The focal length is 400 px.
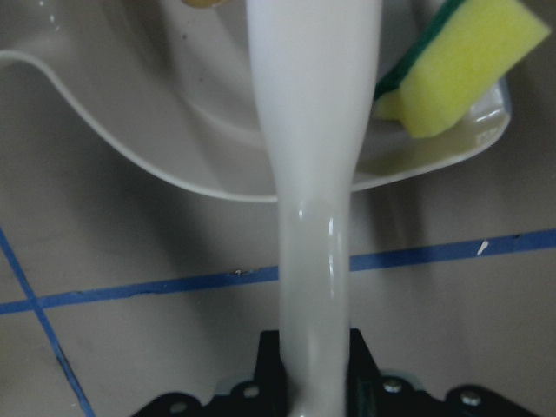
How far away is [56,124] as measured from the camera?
25.0 centimetres

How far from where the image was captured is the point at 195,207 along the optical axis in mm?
244

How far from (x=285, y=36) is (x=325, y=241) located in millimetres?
60

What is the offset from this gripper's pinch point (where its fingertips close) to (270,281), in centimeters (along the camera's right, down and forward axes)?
(-1.7, -1.4, 8.7)

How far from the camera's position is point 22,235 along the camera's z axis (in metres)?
0.291

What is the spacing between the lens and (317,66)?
0.369ft

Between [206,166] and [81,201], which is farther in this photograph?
[81,201]

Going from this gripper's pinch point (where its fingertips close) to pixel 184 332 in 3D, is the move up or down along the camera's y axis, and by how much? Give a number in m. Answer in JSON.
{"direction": "down", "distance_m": 0.028}

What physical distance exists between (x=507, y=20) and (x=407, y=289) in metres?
0.139

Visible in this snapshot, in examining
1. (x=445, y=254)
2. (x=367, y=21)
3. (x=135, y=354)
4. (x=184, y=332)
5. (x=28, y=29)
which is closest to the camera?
(x=367, y=21)

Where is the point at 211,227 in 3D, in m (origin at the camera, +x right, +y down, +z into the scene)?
(-0.041, 0.010, 0.246)

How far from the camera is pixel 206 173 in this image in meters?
0.182

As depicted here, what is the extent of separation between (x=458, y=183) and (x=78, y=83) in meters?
0.177

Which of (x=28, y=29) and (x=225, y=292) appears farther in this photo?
(x=225, y=292)

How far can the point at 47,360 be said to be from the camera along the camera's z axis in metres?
0.335

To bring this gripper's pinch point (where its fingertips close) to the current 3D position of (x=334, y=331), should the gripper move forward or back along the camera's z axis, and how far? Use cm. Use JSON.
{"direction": "back", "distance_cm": 3.7}

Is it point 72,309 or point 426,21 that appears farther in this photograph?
point 72,309

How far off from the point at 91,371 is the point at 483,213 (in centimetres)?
30.9

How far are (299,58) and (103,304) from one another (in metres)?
0.251

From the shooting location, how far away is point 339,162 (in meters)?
0.119

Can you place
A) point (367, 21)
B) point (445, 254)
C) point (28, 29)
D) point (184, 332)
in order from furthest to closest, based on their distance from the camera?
point (184, 332) → point (445, 254) → point (28, 29) → point (367, 21)

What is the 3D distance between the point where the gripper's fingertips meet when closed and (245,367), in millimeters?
133

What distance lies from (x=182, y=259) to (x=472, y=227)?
171mm

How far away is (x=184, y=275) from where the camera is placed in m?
0.264

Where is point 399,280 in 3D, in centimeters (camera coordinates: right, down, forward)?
(6.7, 3.9, 22.4)

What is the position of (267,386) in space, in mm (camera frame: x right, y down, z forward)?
(-3, 51, 116)

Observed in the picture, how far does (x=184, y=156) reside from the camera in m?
0.185
